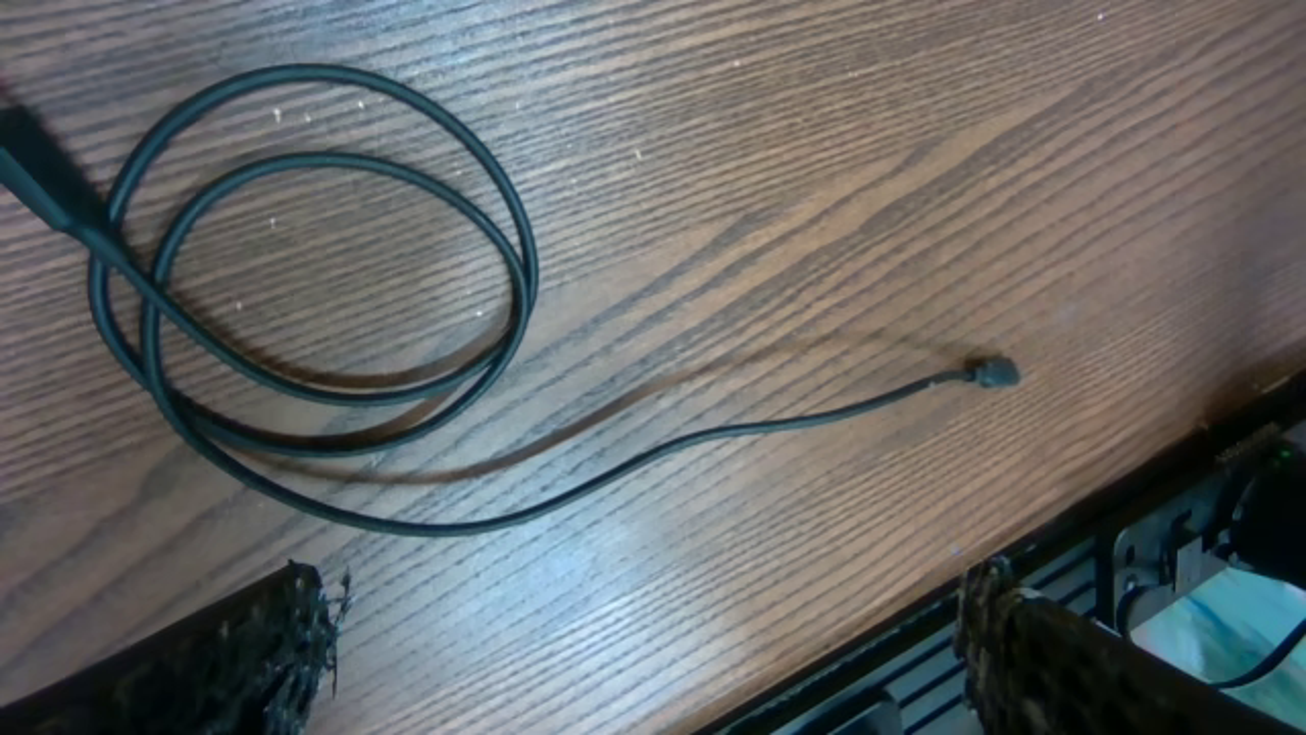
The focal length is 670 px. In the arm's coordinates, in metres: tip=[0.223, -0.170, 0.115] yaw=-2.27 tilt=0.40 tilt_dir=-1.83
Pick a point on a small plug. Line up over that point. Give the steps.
Small plug: pixel (994, 374)
Where the gripper would land: (509, 368)
Gap right in the picture ≈ 0.202 m
Gap up in the picture ≈ -0.021 m
Picture right, in the arm's axes = (cos(yaw), sin(yaw)) = (cos(-2.27), sin(-2.27)) = (-0.644, -0.765)
Picture up, in the arm's axes = (-sin(yaw), cos(yaw)) = (0.765, -0.644)
Move = gap right · picture right + gap up · picture up = 0.202 · (-0.644, -0.765) + (-0.021) · (0.765, -0.644) = (-0.146, -0.141) m
Goal = tip + move = (0.223, -0.170) + (-0.146, -0.141) = (0.077, -0.311) m
Distance to move = √((-0.146)² + (-0.141)²) = 0.203 m
Lined up before moving (within 0.02 m)? 0.203 ≥ 0.02, so no
